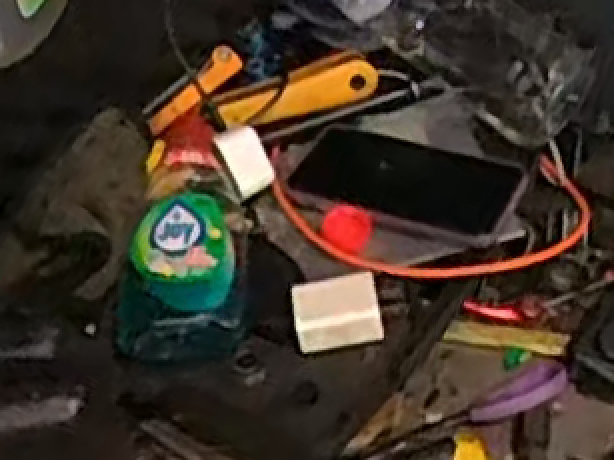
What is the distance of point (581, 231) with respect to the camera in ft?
2.455

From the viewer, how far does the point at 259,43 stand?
86.8 centimetres

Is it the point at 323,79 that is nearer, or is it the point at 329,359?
the point at 329,359

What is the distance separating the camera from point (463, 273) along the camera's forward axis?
2.266 feet

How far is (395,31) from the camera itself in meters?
0.812

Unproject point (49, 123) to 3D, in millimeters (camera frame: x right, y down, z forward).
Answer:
(-166, -69, 734)

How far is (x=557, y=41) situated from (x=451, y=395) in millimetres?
244

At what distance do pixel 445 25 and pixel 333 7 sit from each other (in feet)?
0.275

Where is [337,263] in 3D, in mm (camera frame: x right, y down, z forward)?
(19, 20, 701)

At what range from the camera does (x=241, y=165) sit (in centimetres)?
75.3

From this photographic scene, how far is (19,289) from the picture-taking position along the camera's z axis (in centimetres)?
67.5

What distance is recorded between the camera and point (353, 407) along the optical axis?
64.3cm

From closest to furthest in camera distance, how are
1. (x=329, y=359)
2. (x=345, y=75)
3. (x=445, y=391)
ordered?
(x=329, y=359) < (x=445, y=391) < (x=345, y=75)

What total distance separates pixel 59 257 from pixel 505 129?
0.302 m

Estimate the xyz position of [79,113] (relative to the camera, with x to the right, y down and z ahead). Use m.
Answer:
(-0.150, -0.078, 0.752)

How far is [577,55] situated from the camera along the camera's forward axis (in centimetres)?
76.2

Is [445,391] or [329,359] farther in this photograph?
[445,391]

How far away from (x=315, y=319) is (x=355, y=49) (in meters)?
0.259

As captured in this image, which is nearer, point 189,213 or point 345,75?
point 189,213

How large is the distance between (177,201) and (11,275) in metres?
0.104

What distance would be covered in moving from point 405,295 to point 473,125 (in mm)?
148

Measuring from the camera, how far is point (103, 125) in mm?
717

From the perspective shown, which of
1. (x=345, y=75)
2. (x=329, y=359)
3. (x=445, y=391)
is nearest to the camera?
(x=329, y=359)
